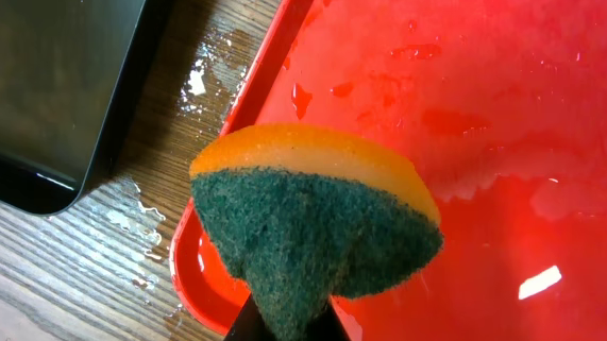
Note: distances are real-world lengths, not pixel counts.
Operator: Report the point-to-point distance between the spot at pixel column 189, row 285 and the spot at pixel column 283, row 30.
Robot: Just about 6.5 inches.
Operator: Report the point-to-point distance between the spot at pixel column 495, row 134 and the spot at pixel column 171, row 129.
Robot: Just about 7.7 inches.
Operator: Report the point-to-point distance between the spot at pixel column 405, row 46 and the spot at pixel column 281, row 28.
Robot: Just about 2.9 inches.
Operator: What's the range from the camera to the spot at pixel column 189, row 285?
Robot: Estimated at 8.4 inches.
Operator: Of the two, the spot at pixel column 45, row 318 and the spot at pixel column 281, row 28, which one is farther back?
Robot: The spot at pixel column 45, row 318, by depth.
Operator: Tell me how far into the scene the spot at pixel column 495, row 134 sits, measured from the camera.
Robot: About 8.3 inches.
Operator: The spot at pixel column 405, row 46 is how far from the camera?
Robot: Estimated at 8.0 inches.
Operator: Tell me the distance between the camera and the spot at pixel column 171, row 129.
Robot: The depth is 8.2 inches.
